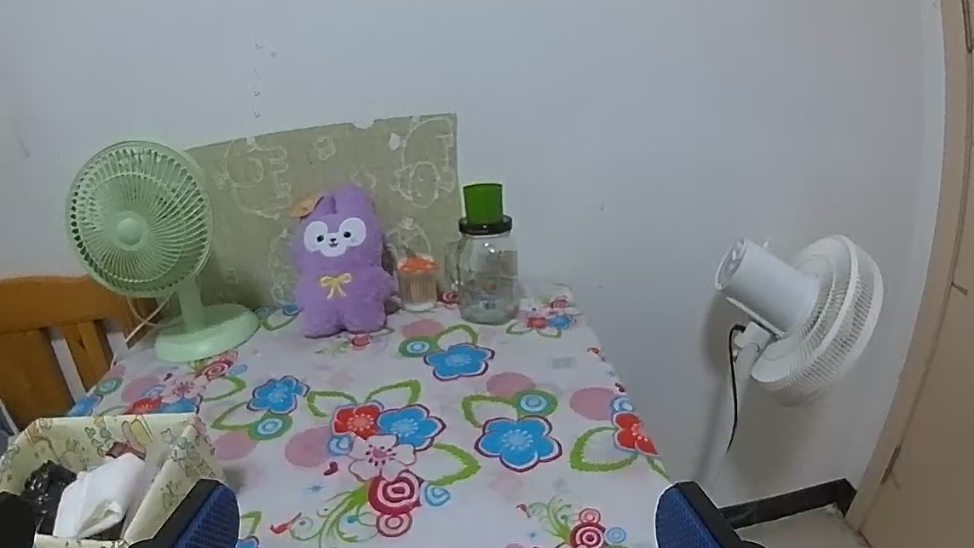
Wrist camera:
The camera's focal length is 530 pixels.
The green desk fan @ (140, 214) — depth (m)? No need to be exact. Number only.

0.56

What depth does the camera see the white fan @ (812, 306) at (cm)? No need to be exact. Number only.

66

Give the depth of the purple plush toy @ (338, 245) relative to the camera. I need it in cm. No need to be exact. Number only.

72

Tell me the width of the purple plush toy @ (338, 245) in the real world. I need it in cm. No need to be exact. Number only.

13

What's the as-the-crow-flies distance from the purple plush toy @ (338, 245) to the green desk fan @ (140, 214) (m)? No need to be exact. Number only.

0.28

